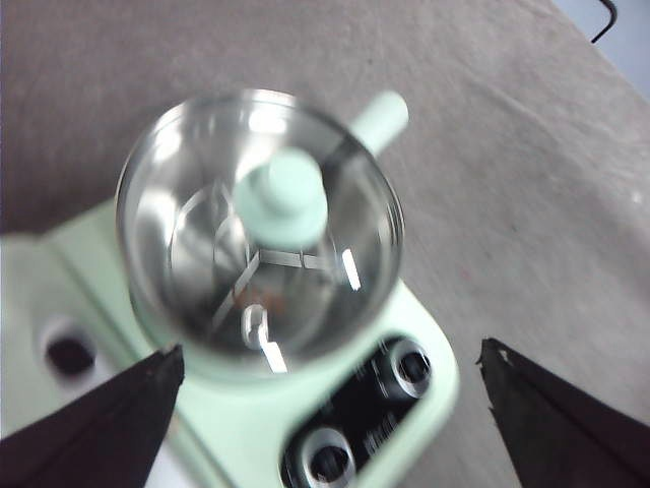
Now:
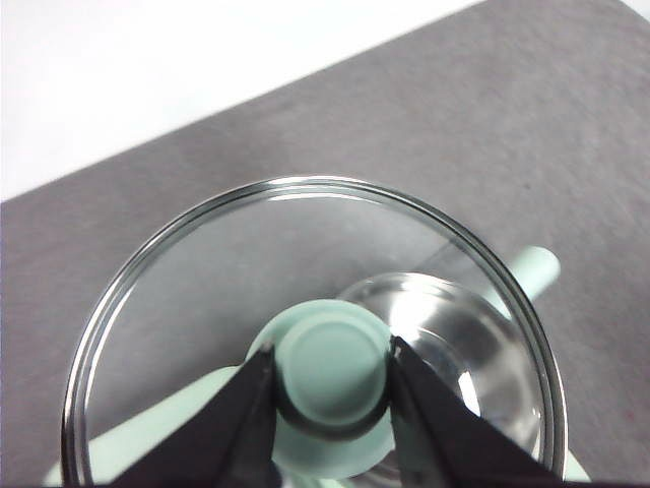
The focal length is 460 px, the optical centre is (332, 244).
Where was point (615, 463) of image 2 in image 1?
[455, 316]
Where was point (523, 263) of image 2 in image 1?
[375, 109]
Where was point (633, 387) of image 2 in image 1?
[467, 249]
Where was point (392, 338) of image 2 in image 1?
moved
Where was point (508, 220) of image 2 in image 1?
[353, 93]
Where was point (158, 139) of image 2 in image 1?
out of view
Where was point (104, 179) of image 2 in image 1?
out of view
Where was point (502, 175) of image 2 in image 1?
[345, 48]
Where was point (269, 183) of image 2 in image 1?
moved
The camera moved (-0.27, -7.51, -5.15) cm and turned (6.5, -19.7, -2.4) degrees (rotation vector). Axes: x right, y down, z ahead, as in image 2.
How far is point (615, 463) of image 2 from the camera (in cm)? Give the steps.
Match in image 1: (455, 316)
Lens distortion: small
Corrected for the turn = (455, 316) rotated by (-6.5, 19.7, 2.4) degrees = (652, 399)
Shift in y = 399 - 463 = -64 px
Pixels from centre = 399 - 244 = 155 px
Depth = (focal length · move down - pixels from centre · move ahead) / shift = (460 · (-7.51) - 155 · (-5.15)) / (-64) = (-3454.6 - (-798.25)) / (-64) = -2656.35 / (-64) = 41.5 cm
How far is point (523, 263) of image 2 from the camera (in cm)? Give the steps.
Match in image 1: (375, 109)
Lens distortion: small
Corrected for the turn = (375, 109) rotated by (-6.5, 19.7, 2.4) degrees = (548, 160)
Shift in y = 160 - 263 = -103 px
Pixels from centre = 160 - 244 = -84 px
Depth = (focal length · move down - pixels from centre · move ahead) / shift = (460 · (-7.51) - (-84) · (-5.15)) / (-103) = (-3454.6 - 432.6) / (-103) = -3887.2 / (-103) = 37.7 cm
